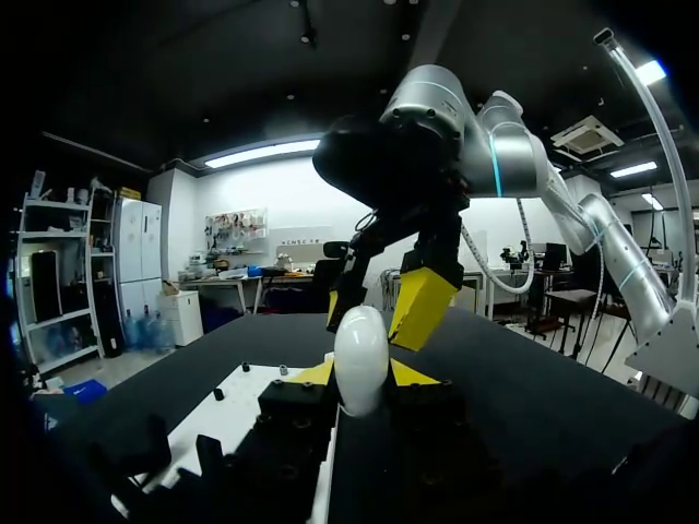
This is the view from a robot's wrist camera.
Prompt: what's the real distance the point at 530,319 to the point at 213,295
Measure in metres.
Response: 4.3 metres

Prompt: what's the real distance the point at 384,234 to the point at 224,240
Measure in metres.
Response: 3.6 metres

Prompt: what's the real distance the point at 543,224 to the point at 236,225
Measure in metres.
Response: 5.1 metres

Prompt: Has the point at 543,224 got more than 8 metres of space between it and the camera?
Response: no

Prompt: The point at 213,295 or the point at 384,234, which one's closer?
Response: the point at 384,234

